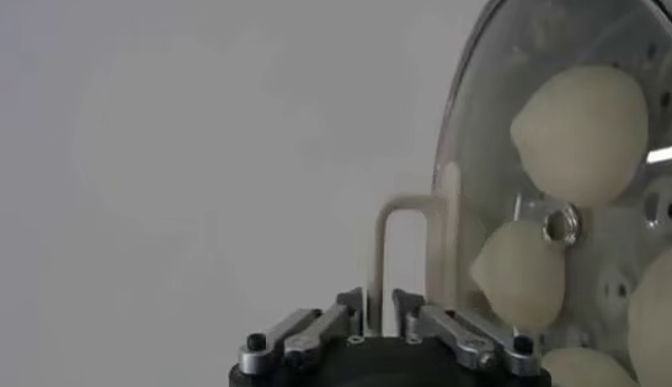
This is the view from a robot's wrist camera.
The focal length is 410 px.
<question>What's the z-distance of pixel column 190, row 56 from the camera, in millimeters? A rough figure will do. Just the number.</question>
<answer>569</answer>
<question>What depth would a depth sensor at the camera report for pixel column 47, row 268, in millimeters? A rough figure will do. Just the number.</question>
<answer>539</answer>
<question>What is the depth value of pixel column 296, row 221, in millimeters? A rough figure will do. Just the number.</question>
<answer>539</answer>
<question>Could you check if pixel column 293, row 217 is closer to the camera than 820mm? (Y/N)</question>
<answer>Y</answer>
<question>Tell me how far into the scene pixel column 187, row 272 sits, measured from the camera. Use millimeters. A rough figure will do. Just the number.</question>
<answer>533</answer>
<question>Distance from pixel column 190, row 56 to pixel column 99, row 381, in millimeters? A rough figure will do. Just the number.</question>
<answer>440</answer>
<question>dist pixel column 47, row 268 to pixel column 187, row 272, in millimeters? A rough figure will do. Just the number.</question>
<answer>183</answer>
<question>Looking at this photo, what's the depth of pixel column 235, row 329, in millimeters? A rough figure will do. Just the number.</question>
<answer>517</answer>
